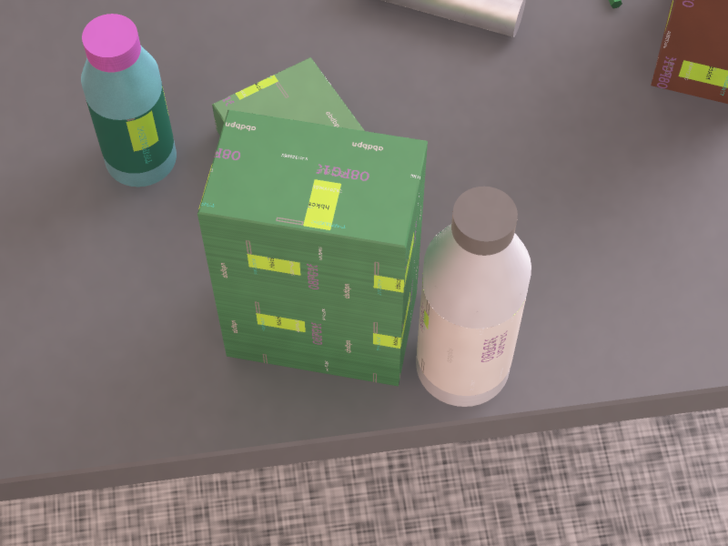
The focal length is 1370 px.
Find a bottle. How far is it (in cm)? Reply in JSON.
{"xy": [126, 103], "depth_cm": 76.0}
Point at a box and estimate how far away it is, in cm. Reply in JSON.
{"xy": [314, 244], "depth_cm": 64.4}
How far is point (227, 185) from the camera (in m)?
0.647
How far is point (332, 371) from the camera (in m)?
0.766
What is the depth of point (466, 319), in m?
0.670
